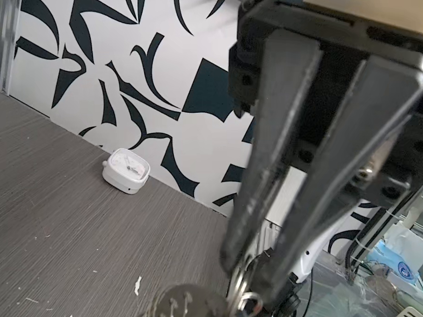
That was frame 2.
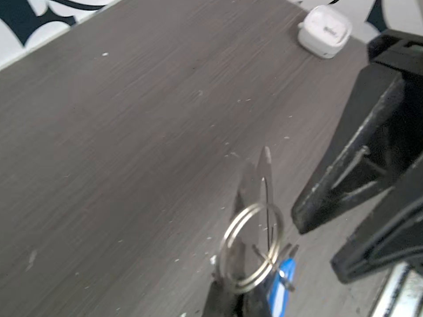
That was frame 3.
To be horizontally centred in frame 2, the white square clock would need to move right.
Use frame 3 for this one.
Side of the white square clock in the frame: right.
